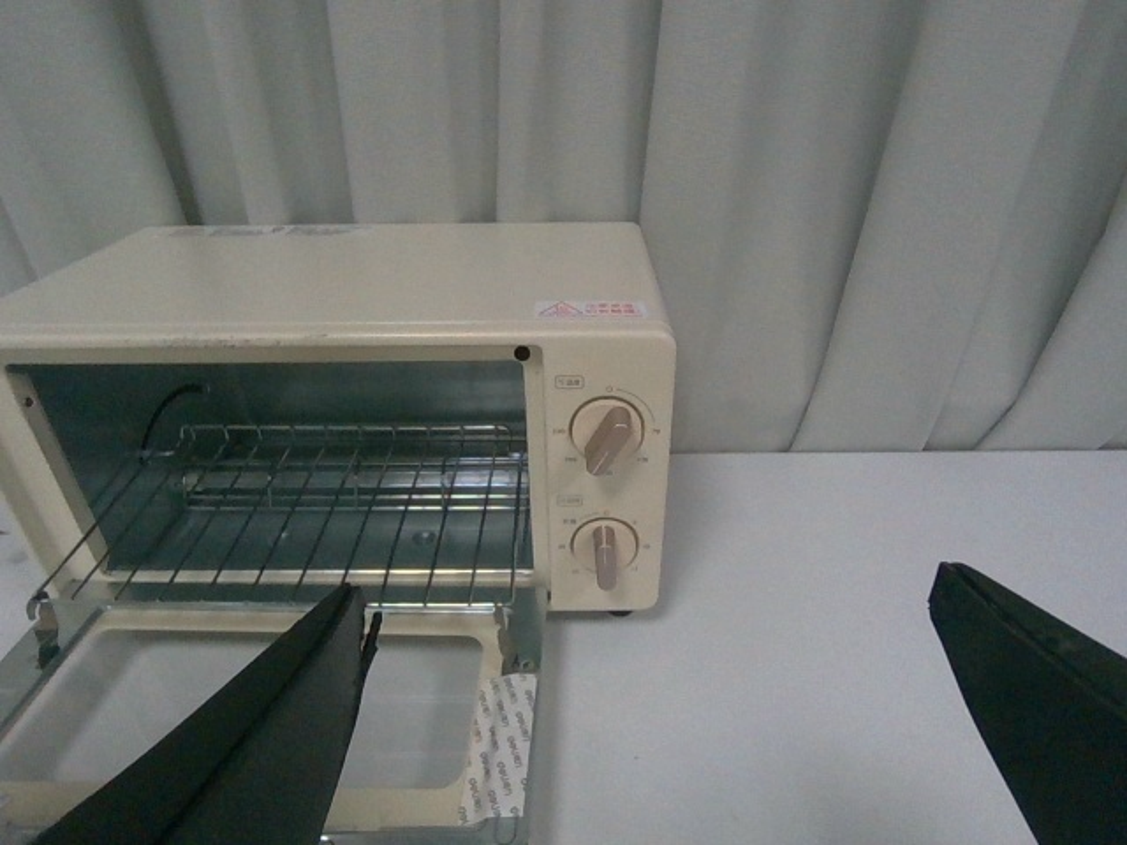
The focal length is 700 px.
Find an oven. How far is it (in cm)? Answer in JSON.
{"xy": [256, 418], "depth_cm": 53.6}
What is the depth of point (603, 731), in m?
0.381
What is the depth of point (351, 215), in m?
0.507
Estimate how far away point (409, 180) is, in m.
0.481
